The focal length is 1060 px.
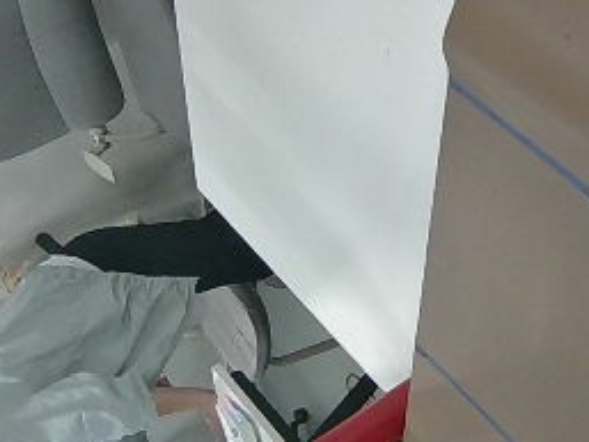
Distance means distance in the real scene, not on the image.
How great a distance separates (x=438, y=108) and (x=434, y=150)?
2.32 inches

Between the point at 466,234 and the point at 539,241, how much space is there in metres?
0.109

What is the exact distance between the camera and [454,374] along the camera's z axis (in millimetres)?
1168

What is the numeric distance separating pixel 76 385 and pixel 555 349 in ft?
5.311

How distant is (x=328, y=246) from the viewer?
5.066ft

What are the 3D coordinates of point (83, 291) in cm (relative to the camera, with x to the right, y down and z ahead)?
(-48.8, 16.6, 251.9)

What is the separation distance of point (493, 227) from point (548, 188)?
0.353ft

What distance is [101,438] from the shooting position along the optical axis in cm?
241.6

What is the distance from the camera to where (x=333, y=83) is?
1313mm

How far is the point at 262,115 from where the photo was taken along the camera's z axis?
1.534 metres

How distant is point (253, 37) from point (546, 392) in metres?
0.665

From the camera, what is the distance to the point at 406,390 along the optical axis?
1.435 m

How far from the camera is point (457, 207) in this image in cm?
100.0

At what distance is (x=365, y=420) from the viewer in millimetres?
1421

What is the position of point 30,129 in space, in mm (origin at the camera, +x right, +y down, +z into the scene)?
(-709, -249, 2936)

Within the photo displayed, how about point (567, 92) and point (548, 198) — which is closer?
point (567, 92)

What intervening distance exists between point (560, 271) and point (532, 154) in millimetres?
112

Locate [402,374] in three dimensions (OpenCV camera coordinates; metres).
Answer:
(0.157, 0.224, 1.539)

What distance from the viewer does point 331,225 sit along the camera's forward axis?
4.932 ft
